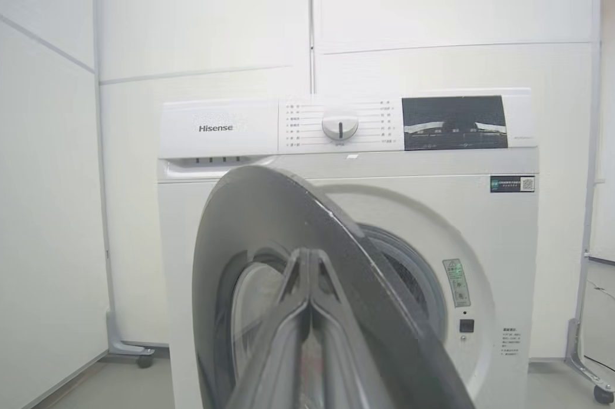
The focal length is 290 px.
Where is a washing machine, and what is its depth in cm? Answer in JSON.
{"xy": [415, 163], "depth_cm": 39.6}
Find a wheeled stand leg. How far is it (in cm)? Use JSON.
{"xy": [604, 392], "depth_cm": 87.4}
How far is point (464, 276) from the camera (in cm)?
43.0
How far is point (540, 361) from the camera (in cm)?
101.4
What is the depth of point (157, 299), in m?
1.043
